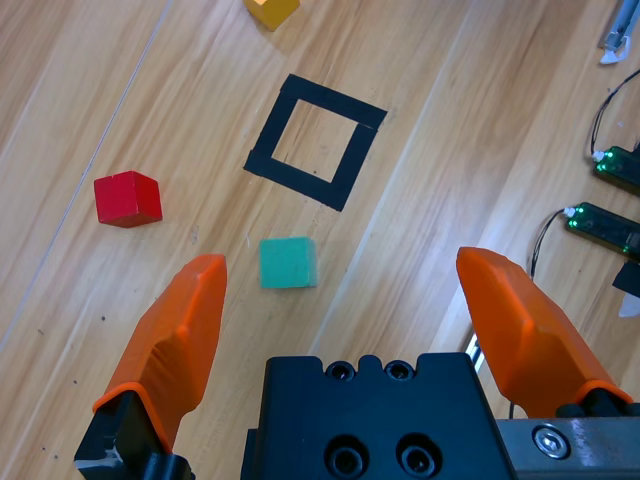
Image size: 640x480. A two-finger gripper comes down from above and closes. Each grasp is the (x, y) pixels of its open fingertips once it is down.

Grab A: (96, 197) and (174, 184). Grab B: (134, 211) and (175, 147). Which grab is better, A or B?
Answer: A

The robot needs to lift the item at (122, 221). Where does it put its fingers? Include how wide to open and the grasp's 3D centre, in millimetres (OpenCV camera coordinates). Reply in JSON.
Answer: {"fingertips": [[132, 168], [140, 239]], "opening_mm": 70, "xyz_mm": [-175, -38, 375]}

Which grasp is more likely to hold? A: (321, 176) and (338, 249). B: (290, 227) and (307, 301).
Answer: B

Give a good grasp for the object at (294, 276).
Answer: [[258, 265], [327, 263]]

